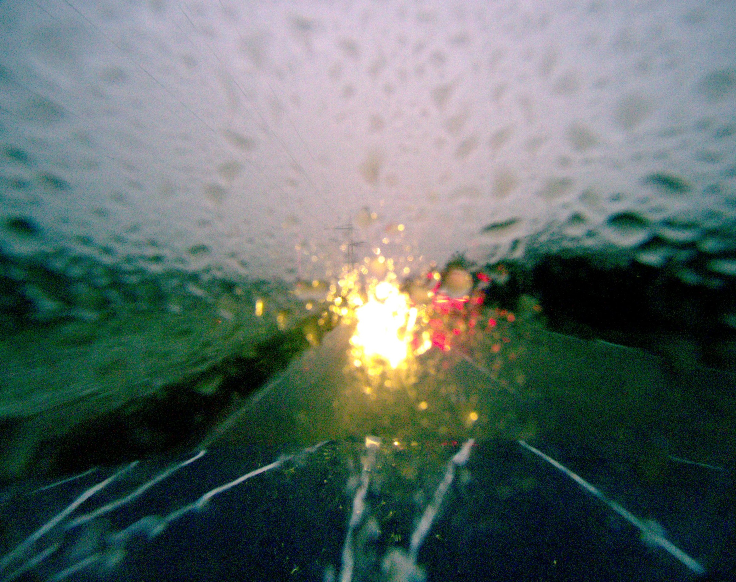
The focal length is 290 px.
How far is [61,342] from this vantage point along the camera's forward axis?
97.4ft

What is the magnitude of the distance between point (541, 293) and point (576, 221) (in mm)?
4977

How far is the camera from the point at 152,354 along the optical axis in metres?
23.2

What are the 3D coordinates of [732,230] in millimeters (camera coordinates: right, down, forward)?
(14271, -2372, 10841)

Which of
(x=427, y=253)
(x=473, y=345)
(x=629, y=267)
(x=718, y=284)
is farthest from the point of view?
(x=629, y=267)

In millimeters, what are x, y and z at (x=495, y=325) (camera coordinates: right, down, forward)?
(5844, 1591, 12858)

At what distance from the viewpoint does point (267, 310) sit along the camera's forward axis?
74.1 meters

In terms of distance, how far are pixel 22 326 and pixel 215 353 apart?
4262 centimetres

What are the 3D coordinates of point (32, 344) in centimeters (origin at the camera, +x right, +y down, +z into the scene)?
(-3305, 526, 2920)

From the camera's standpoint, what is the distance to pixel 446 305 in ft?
40.7

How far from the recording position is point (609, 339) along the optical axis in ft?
28.4

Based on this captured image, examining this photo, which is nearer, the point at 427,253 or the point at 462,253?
the point at 427,253

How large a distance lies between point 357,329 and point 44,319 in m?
65.0

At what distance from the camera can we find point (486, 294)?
90.9 feet

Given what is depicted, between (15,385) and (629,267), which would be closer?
(629,267)

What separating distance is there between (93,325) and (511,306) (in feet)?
184

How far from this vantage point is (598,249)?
1424cm

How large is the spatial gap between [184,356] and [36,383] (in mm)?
7342

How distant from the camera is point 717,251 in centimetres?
953

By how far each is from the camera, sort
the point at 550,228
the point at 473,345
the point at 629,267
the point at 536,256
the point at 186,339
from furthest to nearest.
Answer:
the point at 186,339, the point at 550,228, the point at 536,256, the point at 629,267, the point at 473,345

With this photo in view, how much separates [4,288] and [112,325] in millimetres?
19815

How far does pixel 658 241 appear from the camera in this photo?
38.9 ft

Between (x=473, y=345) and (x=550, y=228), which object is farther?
(x=550, y=228)
